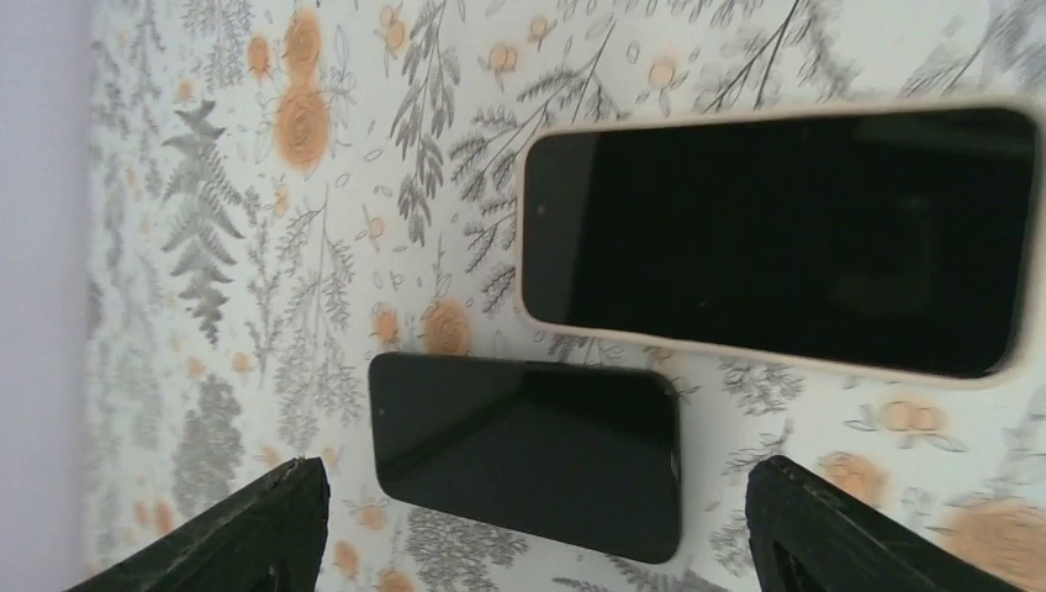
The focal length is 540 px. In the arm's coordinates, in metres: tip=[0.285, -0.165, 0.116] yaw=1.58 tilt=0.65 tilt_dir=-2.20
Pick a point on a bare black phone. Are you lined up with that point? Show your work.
Bare black phone: at (528, 447)
Where the gripper would land if lowered vertically: (697, 374)
Offset right in the picture: about -0.064 m
Offset up in the picture: about -0.034 m
Picture right, in the arm's axes = (cos(yaw), sin(yaw)) = (cos(1.58), sin(1.58)) = (-0.009, 1.000)
Picture up, in the arm's axes = (-sin(yaw), cos(yaw)) = (-1.000, -0.009)
Move = offset right * picture right + offset up * picture up = -0.064 * (-0.009, 1.000) + (-0.034) * (-1.000, -0.009) = (0.035, -0.064) m
Goal = tip + move = (0.285, -0.165) + (0.035, -0.064) = (0.320, -0.229) m
Length of the move = sqrt(0.035^2 + (-0.064)^2) = 0.073 m
Lined up (within 0.02 m)? 0.073 >= 0.02, so no
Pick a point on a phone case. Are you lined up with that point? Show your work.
Phone case: at (767, 116)
Where the gripper would land if lowered vertically: (697, 374)
Offset right in the picture: about 0.024 m
Offset up in the picture: about 0.082 m
Picture right, in the arm's axes = (cos(yaw), sin(yaw)) = (cos(1.58), sin(1.58)) = (-0.009, 1.000)
Picture up, in the arm's axes = (-sin(yaw), cos(yaw)) = (-1.000, -0.009)
Move = offset right * picture right + offset up * picture up = 0.024 * (-0.009, 1.000) + 0.082 * (-1.000, -0.009) = (-0.082, 0.023) m
Goal = tip + move = (0.285, -0.165) + (-0.082, 0.023) = (0.203, -0.142) m
Length of the move = sqrt((-0.082)^2 + 0.023^2) = 0.085 m
Lined up (within 0.02 m)? 0.085 >= 0.02, so no
